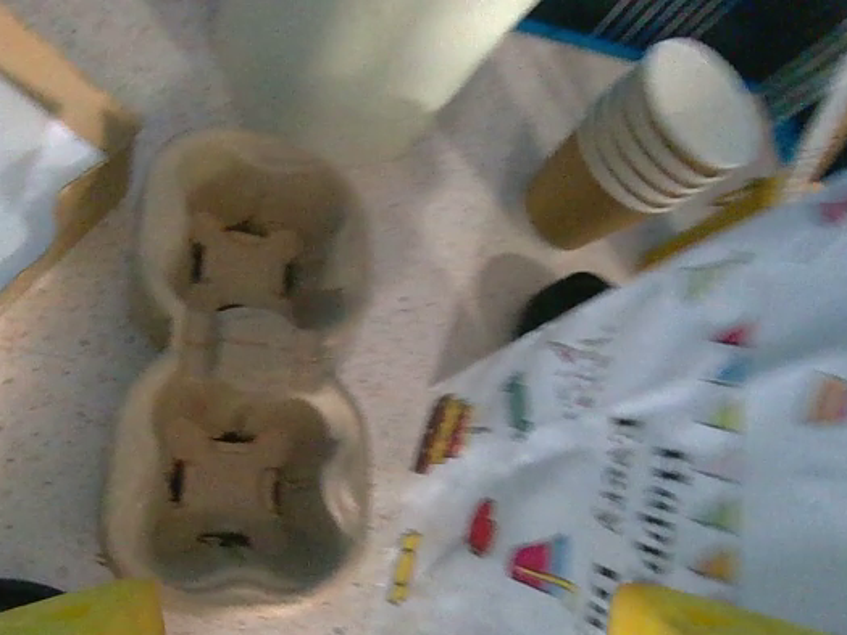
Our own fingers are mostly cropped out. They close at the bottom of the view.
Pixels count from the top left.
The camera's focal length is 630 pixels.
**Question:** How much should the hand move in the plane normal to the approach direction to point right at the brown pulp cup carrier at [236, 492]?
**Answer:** Aligning the claw with the brown pulp cup carrier at [236, 492] in the gripper's own frame takes 0.068 m to the left and 0.103 m down.

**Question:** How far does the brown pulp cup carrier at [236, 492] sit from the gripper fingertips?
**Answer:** The brown pulp cup carrier at [236, 492] sits 0.209 m from the gripper's fingertips.

